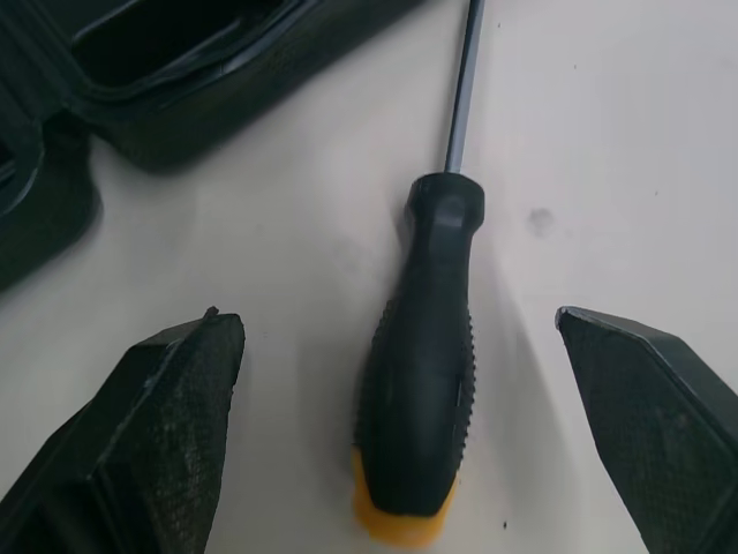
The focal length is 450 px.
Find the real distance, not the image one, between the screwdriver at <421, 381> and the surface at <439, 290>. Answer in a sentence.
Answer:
That's roughly 2.2 cm.
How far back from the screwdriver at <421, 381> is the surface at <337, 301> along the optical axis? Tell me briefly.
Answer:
Roughly 2.7 cm.
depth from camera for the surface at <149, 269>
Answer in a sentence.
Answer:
The depth is 12.1 cm.
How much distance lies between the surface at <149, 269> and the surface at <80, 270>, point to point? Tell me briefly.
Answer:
About 1.9 cm, straight-line.
